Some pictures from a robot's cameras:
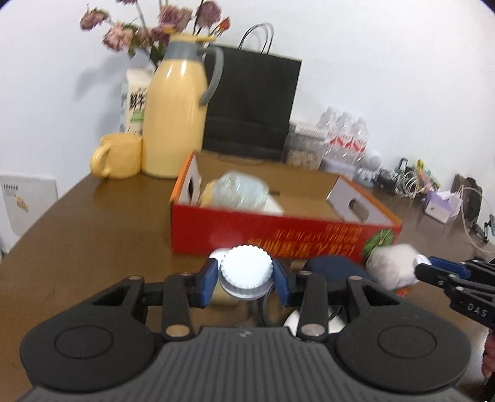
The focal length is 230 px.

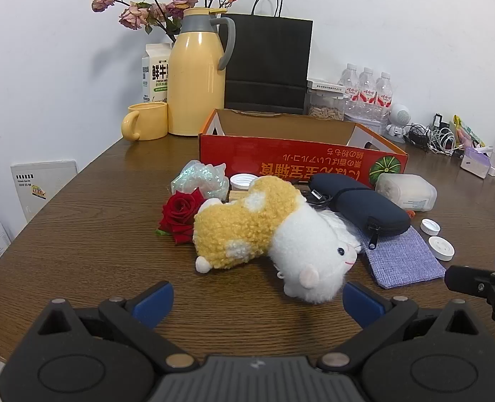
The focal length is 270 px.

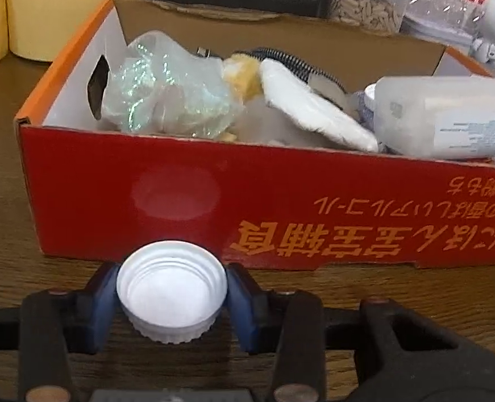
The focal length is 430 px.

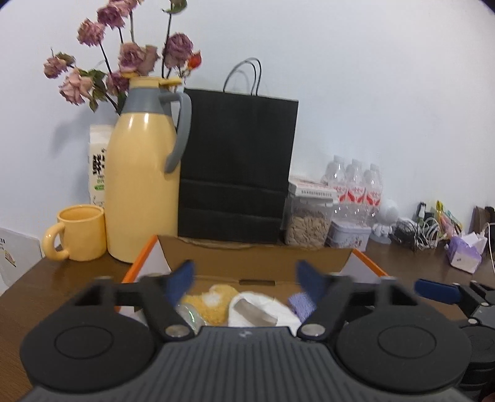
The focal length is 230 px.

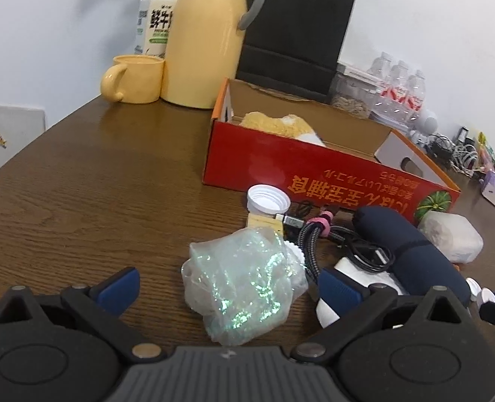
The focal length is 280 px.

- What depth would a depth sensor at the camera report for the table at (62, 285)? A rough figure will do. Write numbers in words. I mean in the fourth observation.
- Twenty-five centimetres.
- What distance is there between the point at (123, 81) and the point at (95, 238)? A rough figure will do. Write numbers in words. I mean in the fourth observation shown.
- Twenty-eight centimetres.
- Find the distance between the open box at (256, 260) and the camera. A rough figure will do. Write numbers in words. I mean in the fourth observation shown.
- Thirty-five centimetres.
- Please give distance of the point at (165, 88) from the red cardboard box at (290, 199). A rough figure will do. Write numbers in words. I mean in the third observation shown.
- Seven centimetres.
